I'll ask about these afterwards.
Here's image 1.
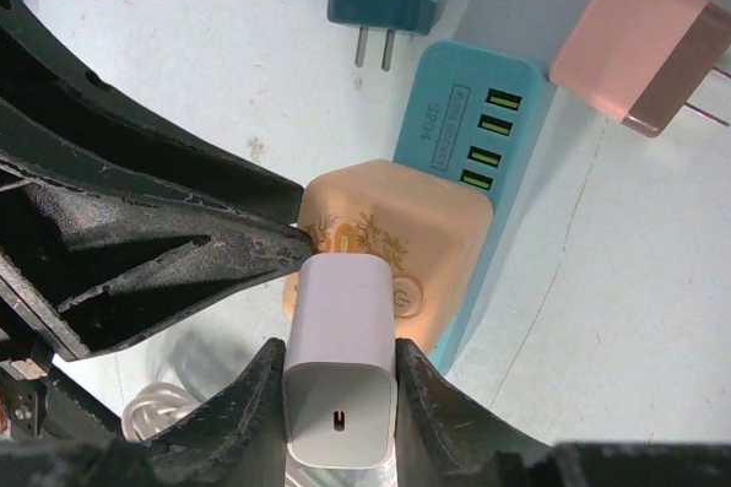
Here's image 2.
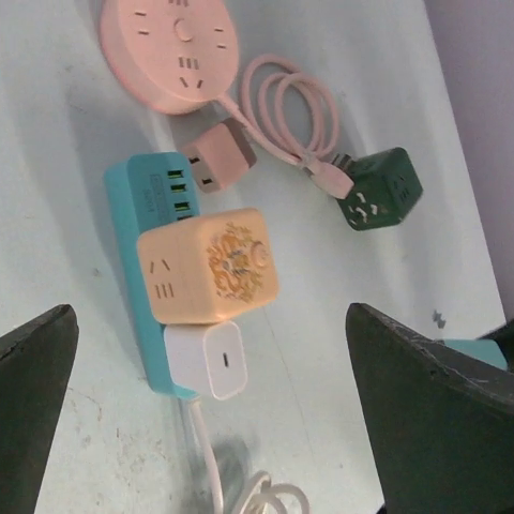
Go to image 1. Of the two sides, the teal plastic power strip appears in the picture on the right.
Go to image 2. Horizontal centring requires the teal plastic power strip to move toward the right.
